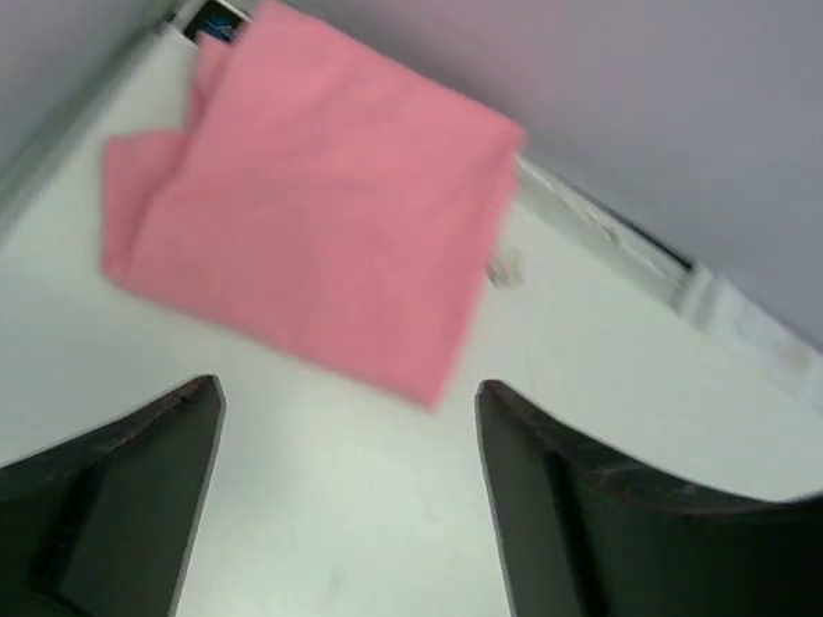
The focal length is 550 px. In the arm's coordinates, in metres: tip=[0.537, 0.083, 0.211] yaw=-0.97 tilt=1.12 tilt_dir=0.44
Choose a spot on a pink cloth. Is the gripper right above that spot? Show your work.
Pink cloth: at (318, 215)
Spot straight below the gripper: (261, 419)
Error right in the image ≈ 0.026 m
Error up in the image ≈ 0.123 m
Image right, in the arm's axes = (cos(yaw), sin(yaw)) = (cos(-0.97), sin(-0.97)) = (0.565, -0.825)
Image up, in the arm's axes = (-sin(yaw), cos(yaw)) = (0.825, 0.565)
Move = error right × image right + error up × image up = 0.026 × (0.565, -0.825) + 0.123 × (0.825, 0.565) = (0.116, 0.048) m
Goal = tip + move = (0.537, 0.083) + (0.116, 0.048) = (0.653, 0.131) m
Distance to move = √(0.116² + 0.048²) = 0.126 m
Lined up (within 0.02 m)? 0.126 ≥ 0.02, so no
